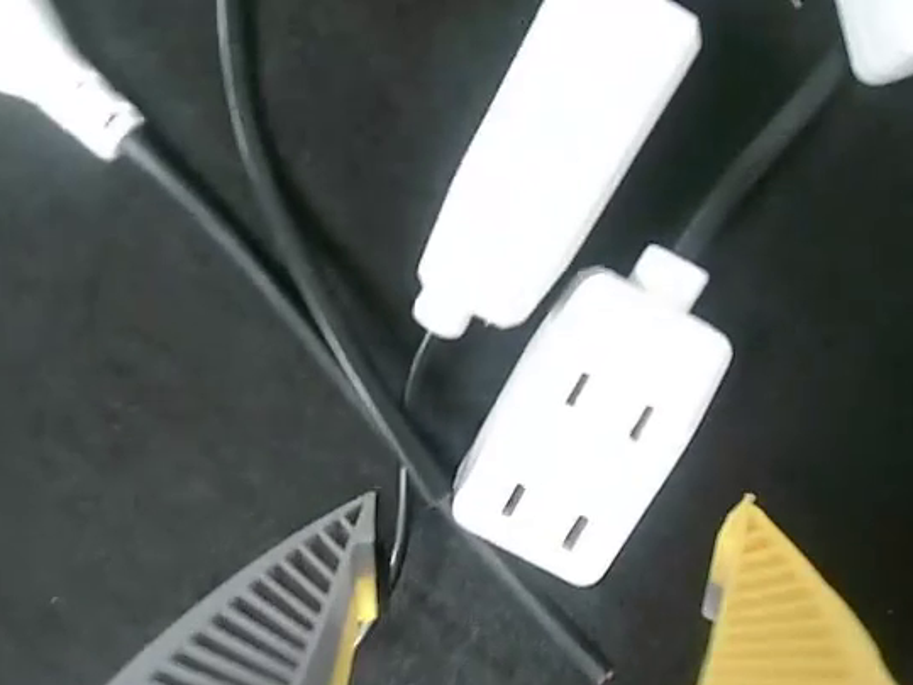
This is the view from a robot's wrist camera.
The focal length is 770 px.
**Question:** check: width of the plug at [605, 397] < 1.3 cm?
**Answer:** no

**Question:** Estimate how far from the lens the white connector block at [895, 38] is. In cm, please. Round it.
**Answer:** 11 cm

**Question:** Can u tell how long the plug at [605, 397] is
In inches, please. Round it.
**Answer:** 2 in

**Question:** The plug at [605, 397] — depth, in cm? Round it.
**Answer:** 13 cm

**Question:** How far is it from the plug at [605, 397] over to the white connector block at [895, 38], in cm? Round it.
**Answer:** 7 cm

